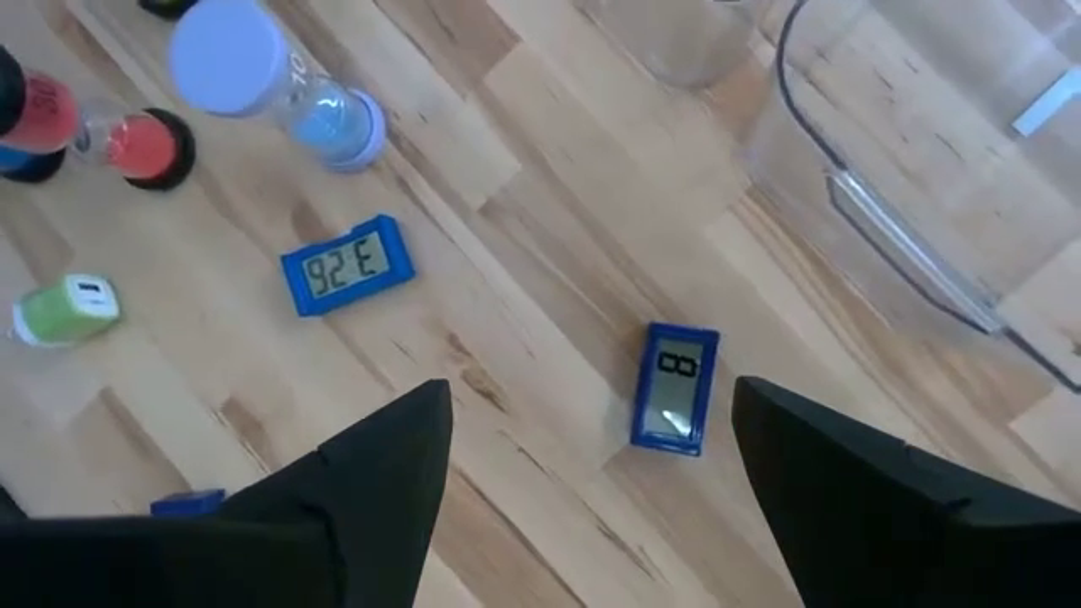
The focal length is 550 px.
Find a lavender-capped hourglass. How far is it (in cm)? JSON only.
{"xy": [272, 85], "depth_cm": 20.2}
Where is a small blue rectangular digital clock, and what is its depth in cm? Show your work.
Pixel: (676, 392)
Endpoints: (663, 450), (684, 326)
Size in the image = sqrt((684 - 663)^2 + (450 - 326)^2) = 126 px
Actual size: about 6.1 cm
Distance = focal length * actual size / size in the image = 550 * 6.1 / 126 = 26.6 cm
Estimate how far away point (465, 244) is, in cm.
29.1
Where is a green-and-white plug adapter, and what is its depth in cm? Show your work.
Pixel: (68, 308)
Endpoints: (53, 286), (79, 341)
Size in the image = sqrt((79 - 53)^2 + (341 - 286)^2) = 61 px
Actual size: about 3.2 cm
Distance = focal length * actual size / size in the image = 550 * 3.2 / 61 = 28.9 cm
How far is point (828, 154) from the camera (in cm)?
26.8
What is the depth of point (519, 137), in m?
0.29
